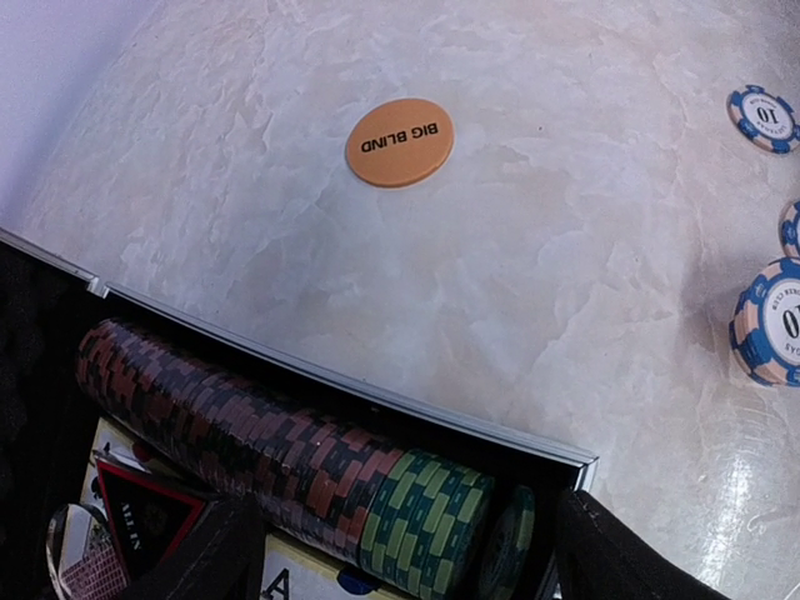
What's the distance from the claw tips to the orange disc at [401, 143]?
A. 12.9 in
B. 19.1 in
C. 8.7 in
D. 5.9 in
D.
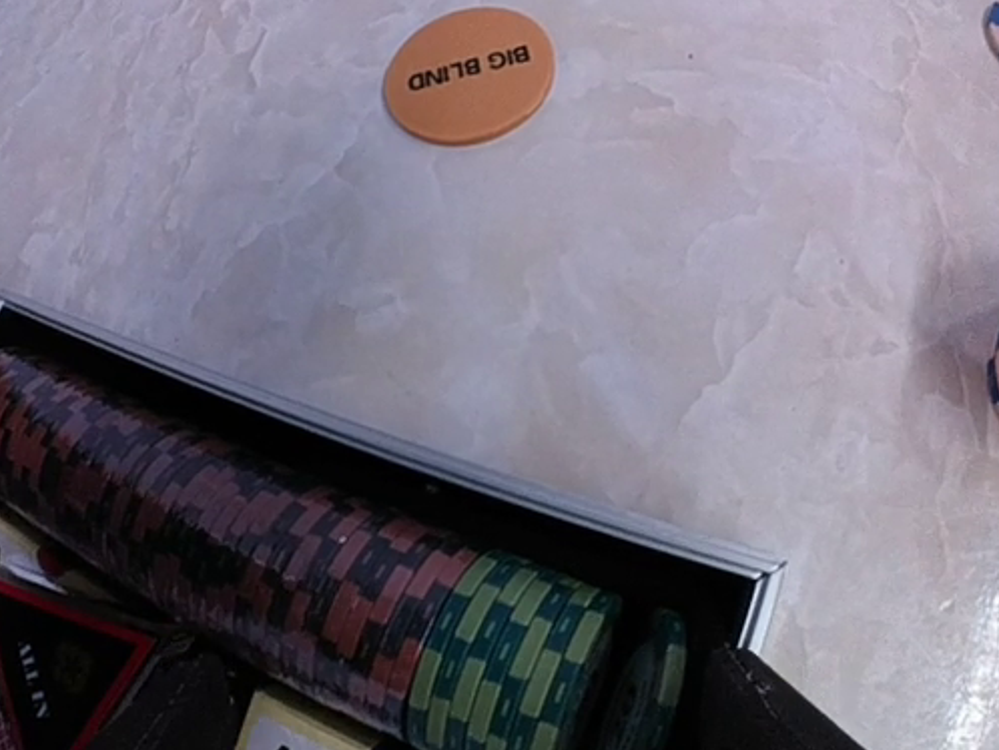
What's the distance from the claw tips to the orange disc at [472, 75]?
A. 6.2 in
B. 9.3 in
A.
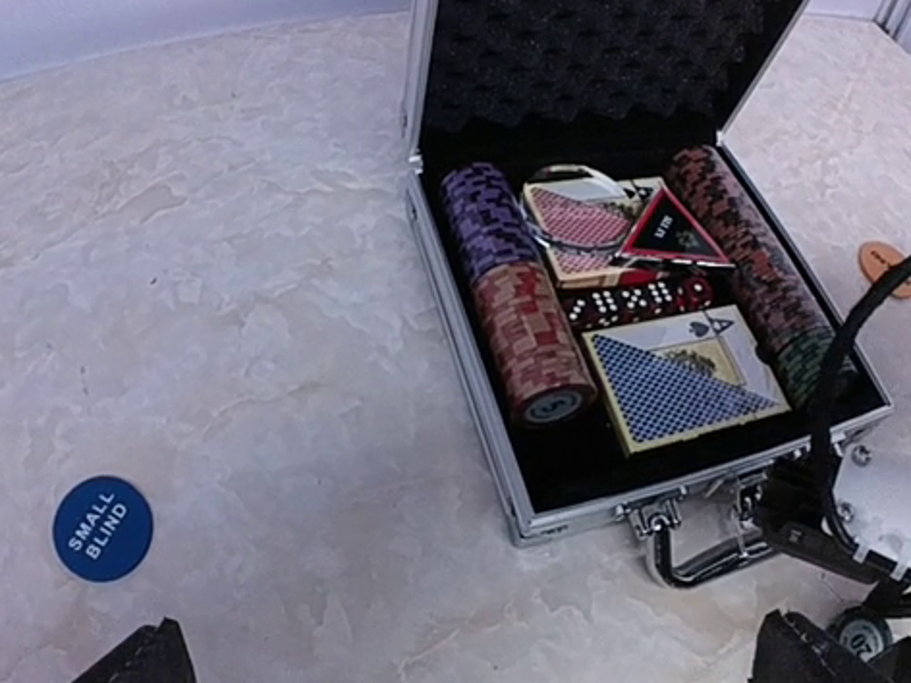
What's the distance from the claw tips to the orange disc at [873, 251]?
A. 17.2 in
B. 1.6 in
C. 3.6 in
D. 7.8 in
A.
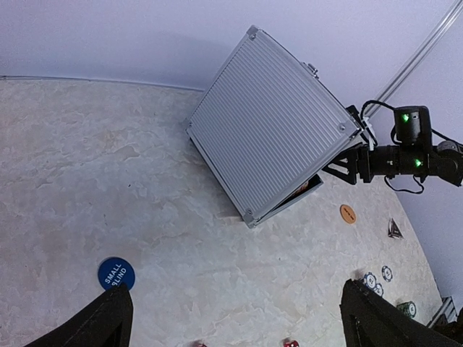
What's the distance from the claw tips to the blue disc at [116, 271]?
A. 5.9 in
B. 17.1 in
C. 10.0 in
C.
